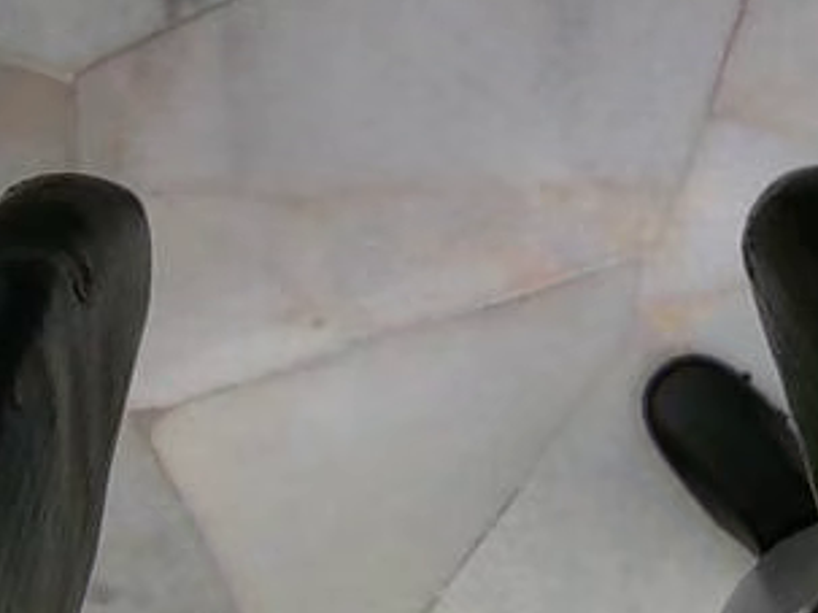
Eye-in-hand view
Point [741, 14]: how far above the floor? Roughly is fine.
Approx. 0 cm.
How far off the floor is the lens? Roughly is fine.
Approx. 68 cm.
